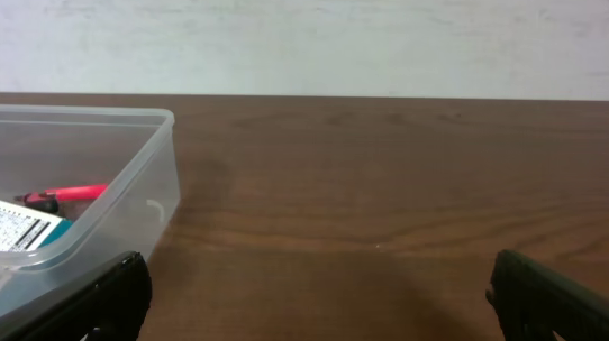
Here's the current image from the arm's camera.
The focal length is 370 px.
Question: Would the box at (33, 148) remain out ahead of the end effector after it moves 160 millimeters forward? Return a boolean.
Answer: True

Question: Could you tell me how far to the left or right the box is from the fingers? Give it in millimeters.
Answer: The side-to-side move that centers the gripper on the box is 293 millimeters left.

